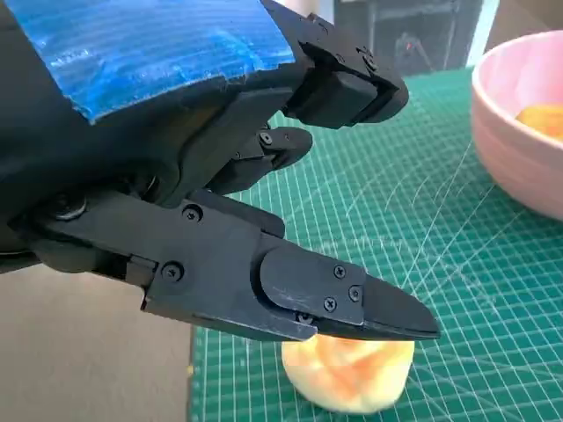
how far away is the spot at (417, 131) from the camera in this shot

37.1 cm

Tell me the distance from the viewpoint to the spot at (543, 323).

22.2 cm

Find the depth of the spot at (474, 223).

28.2 cm

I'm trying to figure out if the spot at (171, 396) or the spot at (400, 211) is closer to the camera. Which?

the spot at (171, 396)

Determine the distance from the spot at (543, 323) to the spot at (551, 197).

8.3 cm

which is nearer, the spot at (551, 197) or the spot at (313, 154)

the spot at (551, 197)

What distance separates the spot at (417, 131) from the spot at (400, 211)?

12.0 cm

